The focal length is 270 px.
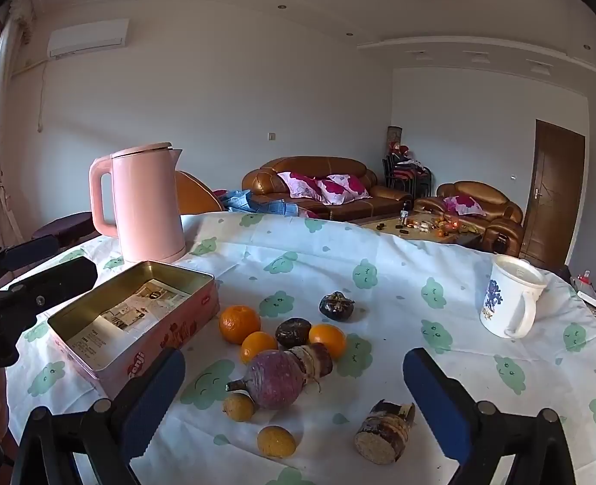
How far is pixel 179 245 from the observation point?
0.49m

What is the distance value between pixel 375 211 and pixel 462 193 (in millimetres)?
1567

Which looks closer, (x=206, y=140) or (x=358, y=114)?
(x=206, y=140)

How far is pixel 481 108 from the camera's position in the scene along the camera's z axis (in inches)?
118.18

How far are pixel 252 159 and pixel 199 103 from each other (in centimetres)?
90.1

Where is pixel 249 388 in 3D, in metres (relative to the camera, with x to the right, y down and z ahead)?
(-0.039, 0.115, 0.186)

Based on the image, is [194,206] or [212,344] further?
[194,206]

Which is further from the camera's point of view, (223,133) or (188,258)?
(223,133)

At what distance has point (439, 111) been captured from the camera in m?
3.56

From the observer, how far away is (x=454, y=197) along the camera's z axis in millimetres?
3128

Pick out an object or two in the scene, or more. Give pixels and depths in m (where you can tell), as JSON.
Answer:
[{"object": "tin box", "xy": [161, 343]}, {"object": "pink kettle", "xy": [148, 205], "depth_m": 0.419}, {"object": "purple root", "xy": [277, 379], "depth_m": 0.183}, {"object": "white mug", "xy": [510, 297], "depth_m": 0.263}]

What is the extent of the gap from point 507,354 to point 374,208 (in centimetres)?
276.9

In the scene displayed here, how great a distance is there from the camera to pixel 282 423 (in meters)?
0.18

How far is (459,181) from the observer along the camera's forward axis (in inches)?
140.89

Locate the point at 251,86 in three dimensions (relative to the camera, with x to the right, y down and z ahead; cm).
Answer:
(-50.7, -179.2, 261.2)

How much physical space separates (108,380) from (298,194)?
2454 millimetres

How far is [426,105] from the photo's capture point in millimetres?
3708

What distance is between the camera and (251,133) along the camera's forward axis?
2.80 m
